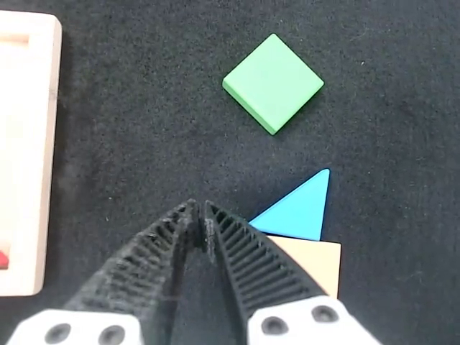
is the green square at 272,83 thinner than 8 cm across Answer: Yep
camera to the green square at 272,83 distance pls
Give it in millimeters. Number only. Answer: 157
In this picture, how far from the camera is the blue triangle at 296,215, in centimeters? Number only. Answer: 15.0
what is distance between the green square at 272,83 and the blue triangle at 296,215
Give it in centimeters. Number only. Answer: 6.4
